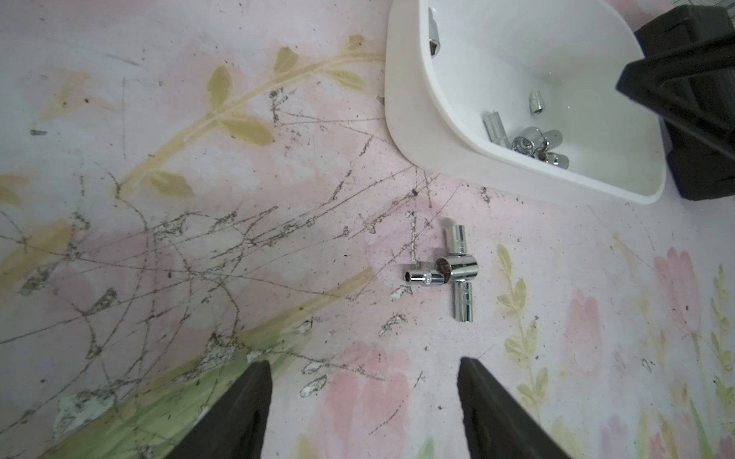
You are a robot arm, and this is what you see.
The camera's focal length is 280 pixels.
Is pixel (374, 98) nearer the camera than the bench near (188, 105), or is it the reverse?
The bench near (188, 105) is nearer the lens.
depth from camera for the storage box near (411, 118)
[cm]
Close to 16.3 cm.
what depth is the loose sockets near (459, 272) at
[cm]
Looks like 19.0 cm.
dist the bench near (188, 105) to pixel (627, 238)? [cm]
My estimate is 42.8 cm.
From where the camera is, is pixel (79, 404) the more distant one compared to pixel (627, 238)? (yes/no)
No
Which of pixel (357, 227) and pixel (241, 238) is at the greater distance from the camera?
Looks like pixel (357, 227).
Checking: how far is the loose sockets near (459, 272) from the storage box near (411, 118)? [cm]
That's roughly 9.9 cm.
